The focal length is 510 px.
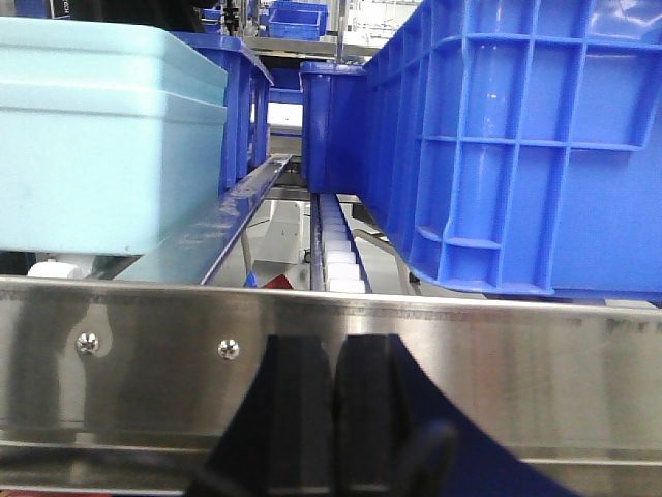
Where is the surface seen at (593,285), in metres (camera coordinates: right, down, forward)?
(0.143, 0.030, 0.278)

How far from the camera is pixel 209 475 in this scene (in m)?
0.070

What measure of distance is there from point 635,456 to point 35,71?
1.157 ft

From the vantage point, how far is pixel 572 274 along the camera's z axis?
277mm

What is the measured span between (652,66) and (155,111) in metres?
0.265

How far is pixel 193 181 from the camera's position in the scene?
15.14 inches

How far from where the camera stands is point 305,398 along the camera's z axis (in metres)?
0.087

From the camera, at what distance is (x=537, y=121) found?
0.843 feet

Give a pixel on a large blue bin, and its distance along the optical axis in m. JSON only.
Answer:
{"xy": [516, 155], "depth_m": 0.256}

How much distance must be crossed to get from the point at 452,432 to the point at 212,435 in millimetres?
168

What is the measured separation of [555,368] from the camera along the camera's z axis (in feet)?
0.749

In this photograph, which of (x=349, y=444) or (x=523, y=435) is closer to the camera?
(x=349, y=444)

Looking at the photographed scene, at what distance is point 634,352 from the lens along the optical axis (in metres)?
0.230

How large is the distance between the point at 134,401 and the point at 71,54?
0.186 metres

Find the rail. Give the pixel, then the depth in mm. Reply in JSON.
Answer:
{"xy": [495, 362], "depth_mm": 228}

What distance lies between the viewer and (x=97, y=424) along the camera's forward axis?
0.217 metres

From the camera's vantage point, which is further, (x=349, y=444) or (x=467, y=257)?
(x=467, y=257)

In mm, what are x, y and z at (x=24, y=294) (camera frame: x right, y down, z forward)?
(-126, 27, 214)

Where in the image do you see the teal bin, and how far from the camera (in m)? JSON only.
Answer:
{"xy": [104, 134], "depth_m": 0.285}

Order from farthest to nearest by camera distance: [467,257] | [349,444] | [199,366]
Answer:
[467,257]
[199,366]
[349,444]
